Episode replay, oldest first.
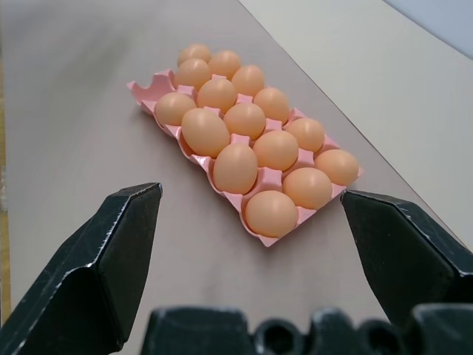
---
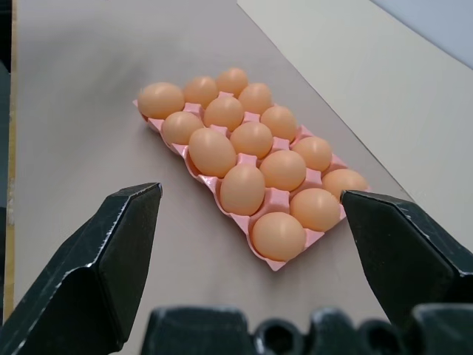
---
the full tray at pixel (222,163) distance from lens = 26.1 centimeters.
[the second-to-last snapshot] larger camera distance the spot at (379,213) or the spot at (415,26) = The spot at (415,26).
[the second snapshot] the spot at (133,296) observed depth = 7.3 centimeters.
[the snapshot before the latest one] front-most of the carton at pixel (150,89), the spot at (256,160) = The spot at (256,160).
